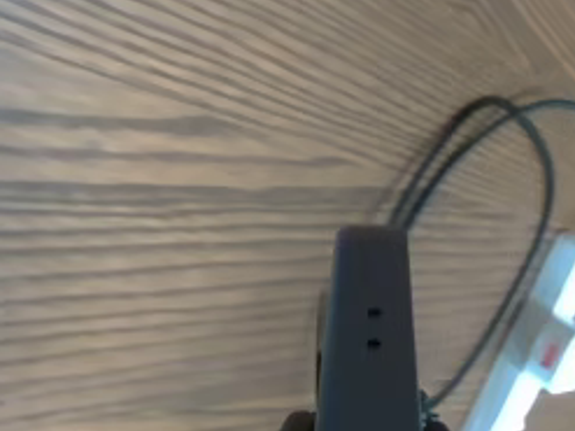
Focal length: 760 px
| deeper of the point at (569, 59) and the point at (240, 352) | point at (569, 59) |
| the point at (264, 294) → the point at (89, 89) length (inches) | 5.2 |
| the point at (264, 294) depth beyond the point at (89, 89) (inches) | 4.0 |
| the point at (131, 348) camera depth (inches) | 11.1 |
| distance camera to the point at (257, 43) (inches) | 10.1 |
| depth reading for the point at (310, 252) (inches) | 13.0 |
| the point at (131, 348)–the point at (240, 352) distance (inches) | 2.4 |
